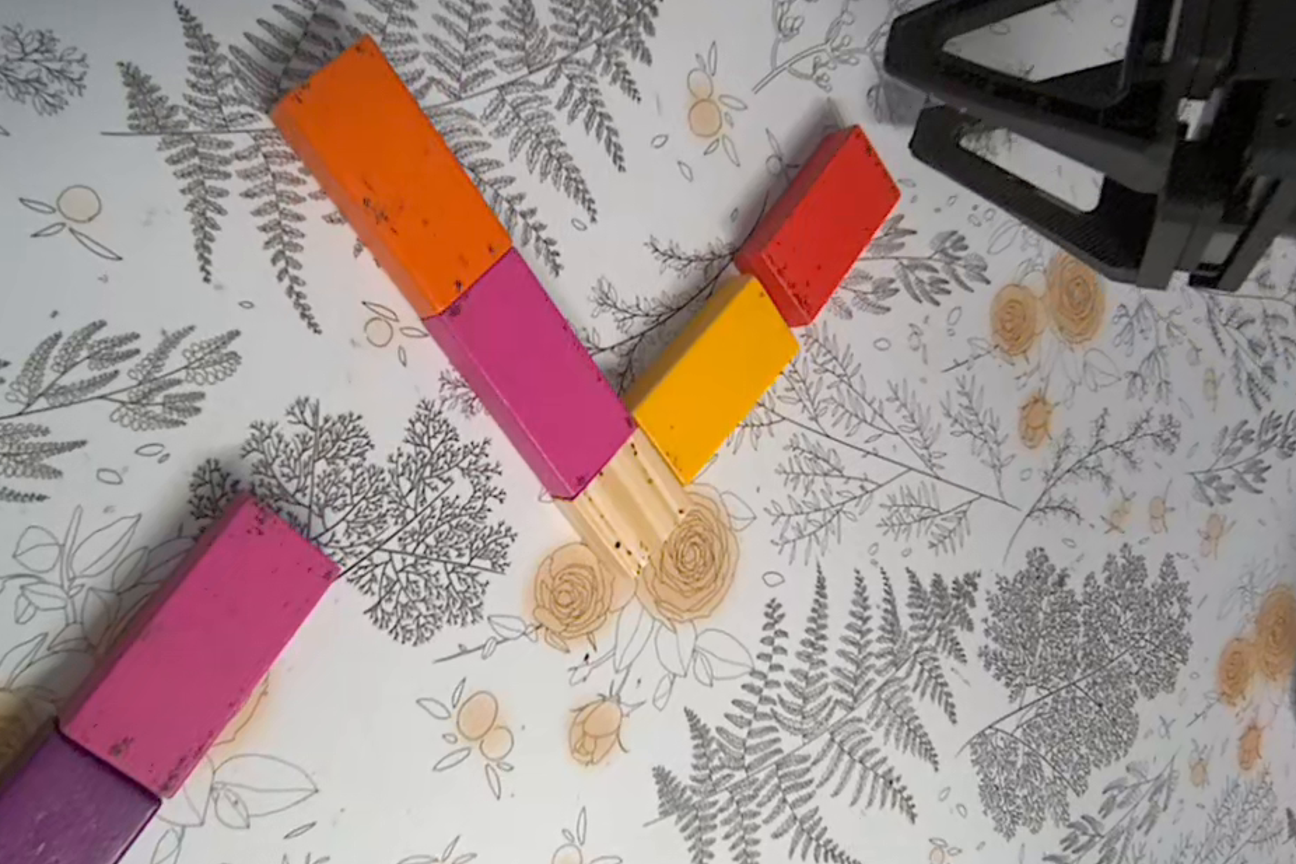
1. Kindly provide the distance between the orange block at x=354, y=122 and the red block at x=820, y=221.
~0.153 meters
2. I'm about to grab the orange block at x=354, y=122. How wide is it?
~0.031 meters
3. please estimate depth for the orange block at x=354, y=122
~0.231 meters
